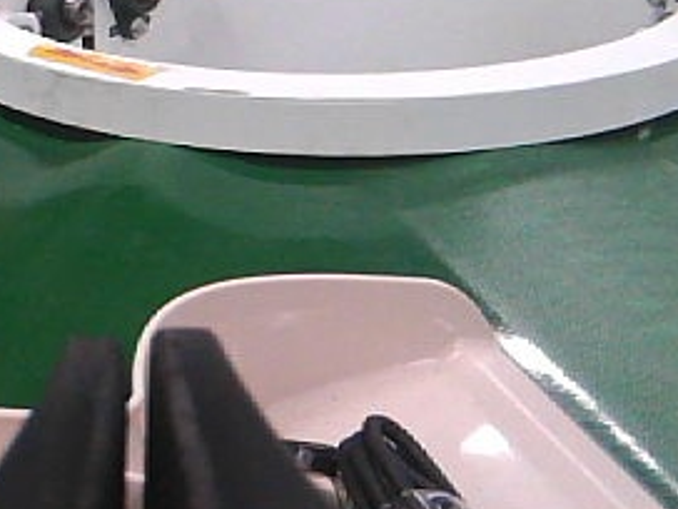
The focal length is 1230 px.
Question: Looking at this photo, what's the depth of the surface at column 457, row 210? Use a full sentence.
Answer: The camera depth at the surface at column 457, row 210 is 595 millimetres.

Question: Looking at this photo, what's the depth of the surface at column 634, row 278? Use a full sentence.
Answer: The camera depth at the surface at column 634, row 278 is 541 millimetres.

Question: Looking at this photo, what's the depth of the surface at column 669, row 397? Use a full sentence.
Answer: The camera depth at the surface at column 669, row 397 is 461 millimetres.

Question: Looking at this photo, what's the depth of the surface at column 81, row 18? Use a full sentence.
Answer: The camera depth at the surface at column 81, row 18 is 979 millimetres.

Question: Looking at this photo, what's the depth of the surface at column 432, row 298? Use a full sentence.
Answer: The camera depth at the surface at column 432, row 298 is 462 millimetres.

